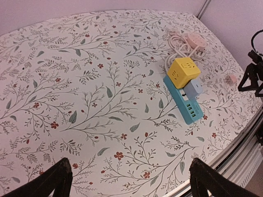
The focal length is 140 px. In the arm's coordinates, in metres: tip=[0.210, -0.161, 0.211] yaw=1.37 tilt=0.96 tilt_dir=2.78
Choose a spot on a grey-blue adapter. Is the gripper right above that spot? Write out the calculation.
Grey-blue adapter: pixel (192, 87)
Where the gripper would land: (109, 167)
Error right in the picture ≈ 0.196 m
Error up in the picture ≈ 0.185 m
Picture right, in the arm's axes = (cos(yaw), sin(yaw)) = (cos(1.37), sin(1.37)) = (0.199, 0.980)
Picture up, in the arm's axes = (-sin(yaw), cos(yaw)) = (-0.980, 0.199)
Move = error right × picture right + error up × picture up = 0.196 × (0.199, 0.980) + 0.185 × (-0.980, 0.199) = (-0.142, 0.229) m
New position = tip + move = (0.210, -0.161) + (-0.142, 0.229) = (0.068, 0.068) m
Length of the move = √((-0.142)² + 0.229²) = 0.269 m
Lined up (within 0.02 m)? 0.269 ≥ 0.02, so no
